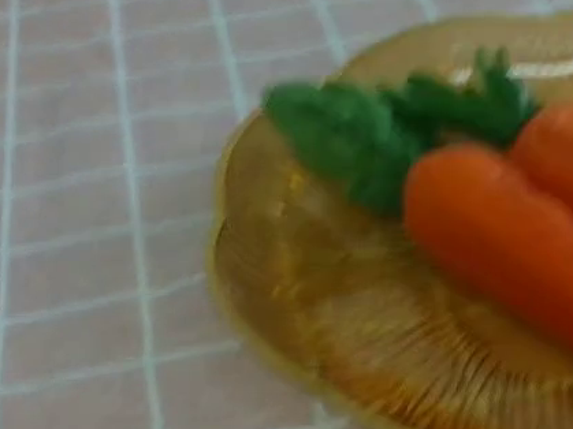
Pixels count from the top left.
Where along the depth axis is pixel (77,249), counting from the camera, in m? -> 0.440 m
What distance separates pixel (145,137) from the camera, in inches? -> 19.5 in
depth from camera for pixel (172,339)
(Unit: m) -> 0.393 m
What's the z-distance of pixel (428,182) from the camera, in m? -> 0.382 m
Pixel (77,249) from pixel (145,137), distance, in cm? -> 7.2 cm
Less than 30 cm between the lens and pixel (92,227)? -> nope
